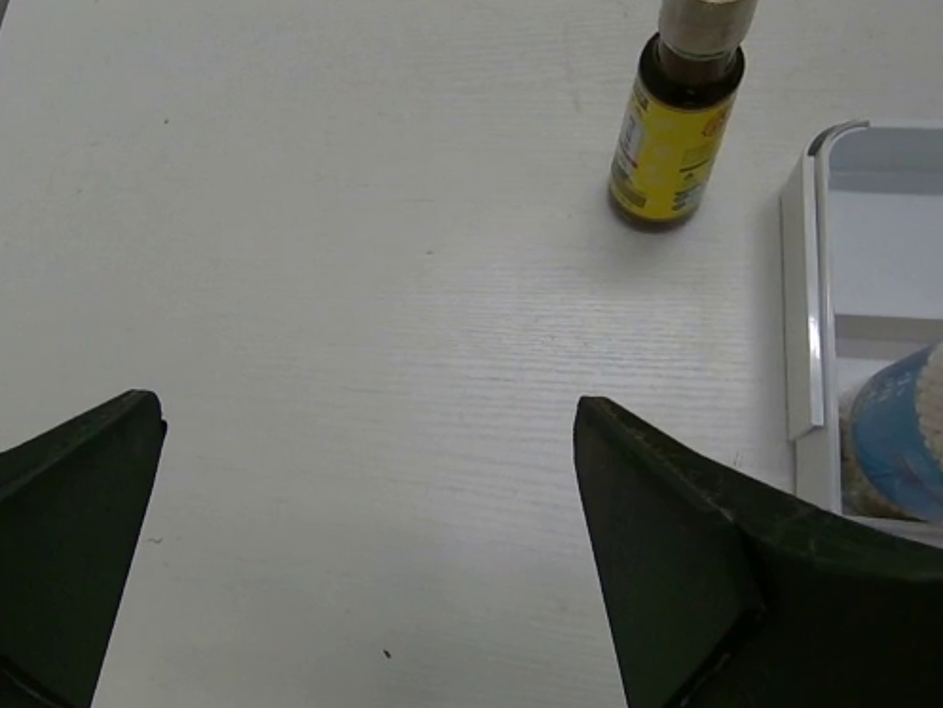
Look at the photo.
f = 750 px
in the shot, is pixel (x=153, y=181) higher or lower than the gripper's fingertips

Higher.

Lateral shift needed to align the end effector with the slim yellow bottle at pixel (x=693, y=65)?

Right by 4.2 inches.

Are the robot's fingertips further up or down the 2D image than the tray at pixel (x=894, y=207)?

Down.

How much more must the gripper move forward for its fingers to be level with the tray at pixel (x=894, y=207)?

Roughly 6.8 inches.

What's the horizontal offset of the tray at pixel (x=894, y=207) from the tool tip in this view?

Right by 9.2 inches.

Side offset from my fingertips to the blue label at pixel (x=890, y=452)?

Right by 6.8 inches.

